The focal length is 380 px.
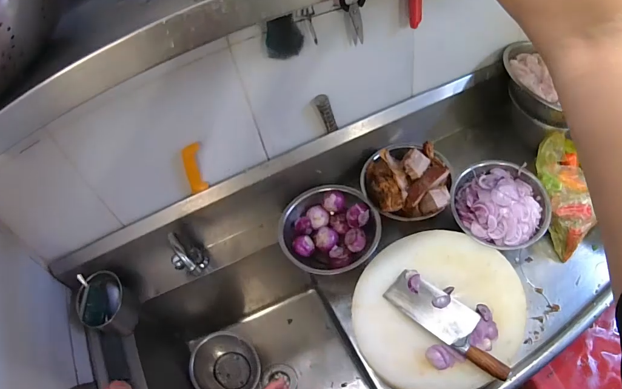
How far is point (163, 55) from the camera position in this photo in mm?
297

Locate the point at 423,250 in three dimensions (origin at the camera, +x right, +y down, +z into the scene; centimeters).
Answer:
(24.0, 12.3, 77.6)

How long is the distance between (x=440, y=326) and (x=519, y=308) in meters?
0.168

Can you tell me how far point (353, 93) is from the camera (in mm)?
829

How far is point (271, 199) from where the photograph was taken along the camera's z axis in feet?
3.353

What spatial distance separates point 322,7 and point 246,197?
0.535 meters

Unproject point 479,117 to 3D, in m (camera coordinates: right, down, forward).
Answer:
(0.498, -0.224, 1.015)

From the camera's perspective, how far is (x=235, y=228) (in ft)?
3.200

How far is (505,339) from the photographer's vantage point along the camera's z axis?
2.046 ft

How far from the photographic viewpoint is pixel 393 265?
0.772 m

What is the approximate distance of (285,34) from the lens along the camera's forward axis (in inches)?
24.99

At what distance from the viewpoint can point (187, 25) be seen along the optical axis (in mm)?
289

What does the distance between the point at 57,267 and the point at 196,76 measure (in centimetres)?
63.3

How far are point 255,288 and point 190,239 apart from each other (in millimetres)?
319

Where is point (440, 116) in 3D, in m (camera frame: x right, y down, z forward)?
(0.366, -0.219, 0.998)

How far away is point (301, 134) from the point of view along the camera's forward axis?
86.7 cm

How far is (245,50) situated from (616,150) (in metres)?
0.640

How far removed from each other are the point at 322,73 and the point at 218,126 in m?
0.245
